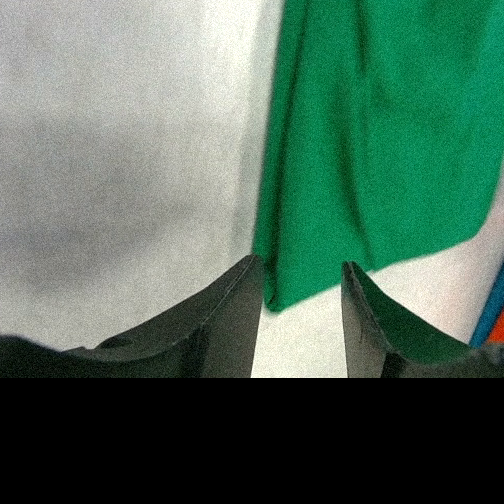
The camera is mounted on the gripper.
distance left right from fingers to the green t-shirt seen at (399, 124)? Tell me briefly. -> Best guess: 48 millimeters to the right.
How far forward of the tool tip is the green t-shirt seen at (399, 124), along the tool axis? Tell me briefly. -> Estimated 94 millimeters.
